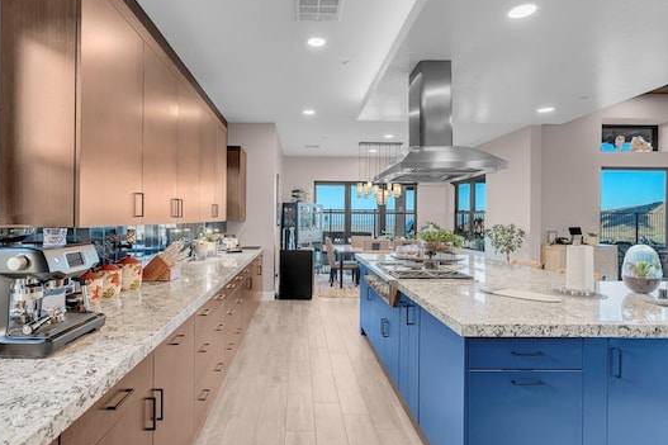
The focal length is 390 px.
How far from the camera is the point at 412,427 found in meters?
2.51

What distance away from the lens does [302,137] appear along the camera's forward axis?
7327 mm

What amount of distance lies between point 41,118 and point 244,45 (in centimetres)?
223

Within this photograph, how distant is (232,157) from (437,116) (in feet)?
10.6

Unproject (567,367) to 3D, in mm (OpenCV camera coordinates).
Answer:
(933, 583, 1636)

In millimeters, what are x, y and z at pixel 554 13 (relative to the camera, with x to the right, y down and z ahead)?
(1437, -1371, 2713)

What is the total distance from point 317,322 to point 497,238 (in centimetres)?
350

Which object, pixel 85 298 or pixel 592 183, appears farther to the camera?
pixel 592 183

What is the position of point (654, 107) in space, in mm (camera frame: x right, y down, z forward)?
(4959, -1788, 6500)

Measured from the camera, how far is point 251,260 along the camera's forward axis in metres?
4.43

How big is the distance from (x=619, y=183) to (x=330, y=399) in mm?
6327

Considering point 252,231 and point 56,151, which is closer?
point 56,151

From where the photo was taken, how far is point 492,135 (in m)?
7.11

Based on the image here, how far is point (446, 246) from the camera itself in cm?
320

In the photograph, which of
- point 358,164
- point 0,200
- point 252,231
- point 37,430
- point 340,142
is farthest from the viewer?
point 358,164

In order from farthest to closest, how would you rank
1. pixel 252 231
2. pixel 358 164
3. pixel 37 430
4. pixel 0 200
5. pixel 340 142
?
pixel 358 164
pixel 340 142
pixel 252 231
pixel 0 200
pixel 37 430

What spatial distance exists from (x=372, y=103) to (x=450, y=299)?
3108mm

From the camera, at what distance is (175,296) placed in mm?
2116

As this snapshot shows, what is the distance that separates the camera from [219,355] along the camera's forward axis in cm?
277

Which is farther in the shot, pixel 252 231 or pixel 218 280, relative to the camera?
pixel 252 231

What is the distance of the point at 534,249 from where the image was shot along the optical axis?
622cm

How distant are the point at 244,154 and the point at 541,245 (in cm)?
476

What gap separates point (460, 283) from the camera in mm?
2567
